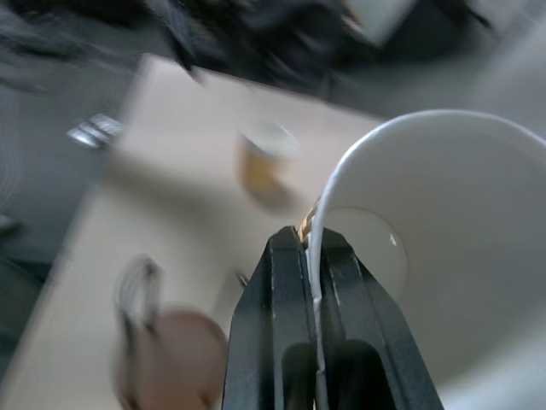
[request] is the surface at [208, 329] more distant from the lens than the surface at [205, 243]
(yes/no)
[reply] No
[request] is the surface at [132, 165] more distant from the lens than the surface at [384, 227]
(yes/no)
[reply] Yes
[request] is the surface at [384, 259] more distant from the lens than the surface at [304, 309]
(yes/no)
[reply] Yes
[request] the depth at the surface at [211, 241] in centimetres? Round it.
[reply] Around 41 cm
